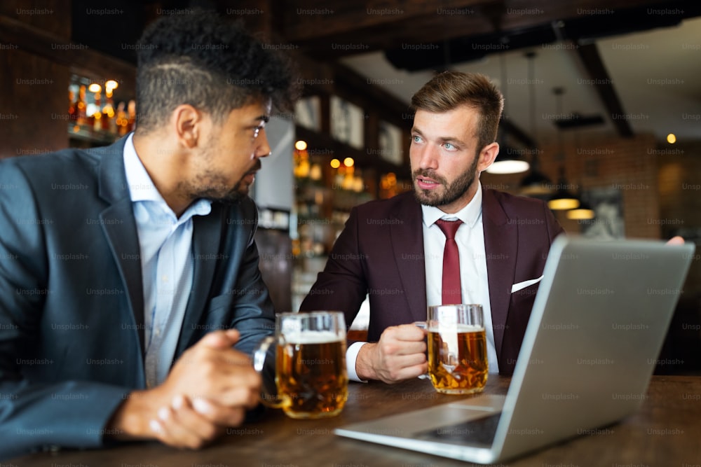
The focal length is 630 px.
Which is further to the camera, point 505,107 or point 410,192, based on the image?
point 505,107

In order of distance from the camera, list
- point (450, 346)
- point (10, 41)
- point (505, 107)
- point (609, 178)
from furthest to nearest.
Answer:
point (609, 178) > point (505, 107) > point (10, 41) > point (450, 346)

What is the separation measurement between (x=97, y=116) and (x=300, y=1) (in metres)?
1.66

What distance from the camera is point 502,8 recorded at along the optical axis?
13.7 ft

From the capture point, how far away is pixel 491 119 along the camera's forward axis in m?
2.13

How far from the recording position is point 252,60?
131 centimetres

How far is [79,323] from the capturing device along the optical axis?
110cm

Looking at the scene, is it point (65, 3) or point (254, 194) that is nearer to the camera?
point (65, 3)

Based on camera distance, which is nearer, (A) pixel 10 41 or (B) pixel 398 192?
(A) pixel 10 41

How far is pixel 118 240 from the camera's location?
1.13 m

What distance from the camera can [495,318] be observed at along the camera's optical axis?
71.9 inches

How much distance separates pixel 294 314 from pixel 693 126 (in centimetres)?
941

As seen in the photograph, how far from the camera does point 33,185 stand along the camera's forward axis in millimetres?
1091

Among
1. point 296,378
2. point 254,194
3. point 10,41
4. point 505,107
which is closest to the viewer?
point 296,378

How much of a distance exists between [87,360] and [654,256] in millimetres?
944

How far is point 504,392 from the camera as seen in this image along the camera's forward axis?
123cm

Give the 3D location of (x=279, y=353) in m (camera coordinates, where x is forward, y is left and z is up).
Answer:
(1.01, 0.11, -0.19)

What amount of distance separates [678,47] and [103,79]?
5.12 m

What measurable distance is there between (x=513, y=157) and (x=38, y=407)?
202 inches

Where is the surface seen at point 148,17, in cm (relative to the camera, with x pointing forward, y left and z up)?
(422, 136, 146)

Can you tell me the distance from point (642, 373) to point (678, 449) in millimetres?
190

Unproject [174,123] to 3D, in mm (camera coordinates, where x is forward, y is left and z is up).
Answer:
(1269, 355, 223)

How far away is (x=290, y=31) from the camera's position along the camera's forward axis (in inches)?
180
